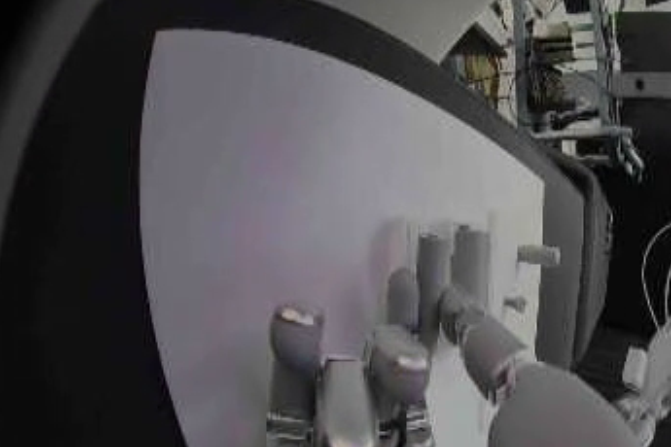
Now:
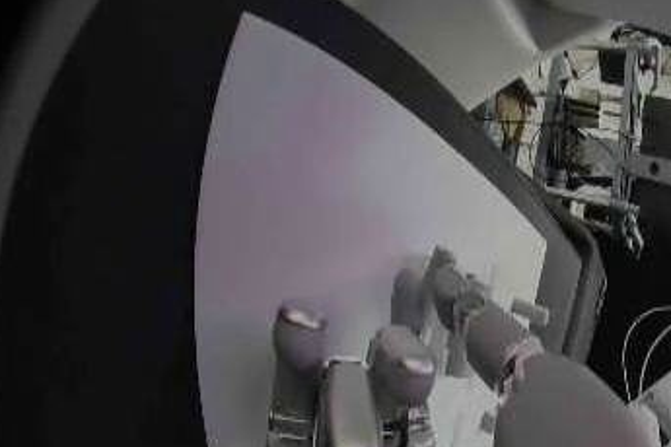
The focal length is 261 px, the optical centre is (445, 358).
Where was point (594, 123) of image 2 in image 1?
[569, 56]
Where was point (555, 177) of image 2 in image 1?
[540, 122]
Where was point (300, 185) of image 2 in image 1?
[263, 180]
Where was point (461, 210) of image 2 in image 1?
[446, 164]
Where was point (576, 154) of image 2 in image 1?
[557, 92]
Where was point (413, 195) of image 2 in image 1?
[389, 158]
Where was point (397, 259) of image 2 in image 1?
[386, 230]
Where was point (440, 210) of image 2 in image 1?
[422, 168]
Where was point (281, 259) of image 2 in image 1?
[257, 261]
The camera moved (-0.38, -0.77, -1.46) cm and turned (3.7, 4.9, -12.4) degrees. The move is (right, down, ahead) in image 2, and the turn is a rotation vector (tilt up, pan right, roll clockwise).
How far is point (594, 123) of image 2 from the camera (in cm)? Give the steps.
Match in image 1: (569, 56)
Lens distortion: too large to triangulate
Depth ~ 92.0 cm
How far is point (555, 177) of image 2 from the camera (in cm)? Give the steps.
Match in image 1: (540, 122)
Lens distortion: too large to triangulate
Depth ~ 104.5 cm
